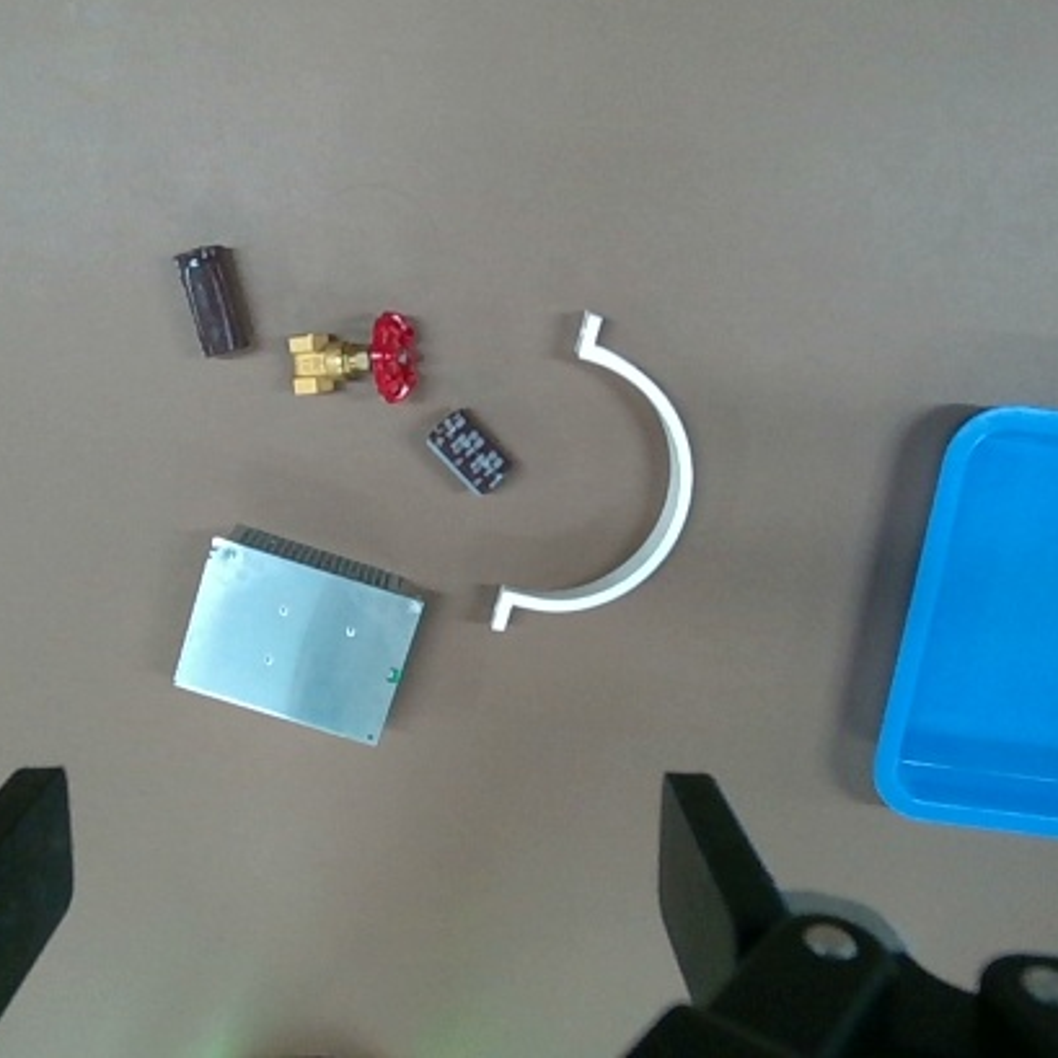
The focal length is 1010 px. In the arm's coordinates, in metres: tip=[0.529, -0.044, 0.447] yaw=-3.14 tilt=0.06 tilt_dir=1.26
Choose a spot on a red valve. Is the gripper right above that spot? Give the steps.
Red valve: pixel (394, 353)
Where the gripper would land: (425, 444)
Gap right in the picture ≈ -0.016 m
Gap up in the picture ≈ 0.055 m
Picture right, in the arm's axes = (cos(yaw), sin(yaw)) = (cos(-3.14), sin(-3.14)) = (-1.000, -0.002)
Picture up, in the arm's axes = (-sin(yaw), cos(yaw)) = (0.002, -1.000)
Move = gap right × picture right + gap up × picture up = -0.016 × (-1.000, -0.002) + 0.055 × (0.002, -1.000) = (0.016, -0.055) m
New position = tip + move = (0.529, -0.044) + (0.016, -0.055) = (0.545, -0.099) m
Distance to move = √(0.016² + (-0.055)²) = 0.057 m
Lined up (within 0.02 m)? 0.057 ≥ 0.02, so no
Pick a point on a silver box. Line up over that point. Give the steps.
Silver box: pixel (301, 632)
Where the gripper would land: (425, 444)
Gap right in the picture ≈ -0.075 m
Gap up in the picture ≈ -0.110 m
Picture right, in the arm's axes = (cos(yaw), sin(yaw)) = (cos(-3.14), sin(-3.14)) = (-1.000, -0.002)
Picture up, in the arm's axes = (-sin(yaw), cos(yaw)) = (0.002, -1.000)
Move = gap right × picture right + gap up × picture up = -0.075 × (-1.000, -0.002) + (-0.110) × (0.002, -1.000) = (0.075, 0.110) m
New position = tip + move = (0.529, -0.044) + (0.075, 0.110) = (0.604, 0.066) m
Distance to move = √(0.075² + 0.110²) = 0.133 m
Lined up before the move (within 0.02 m)? 0.133 ≥ 0.02, so no
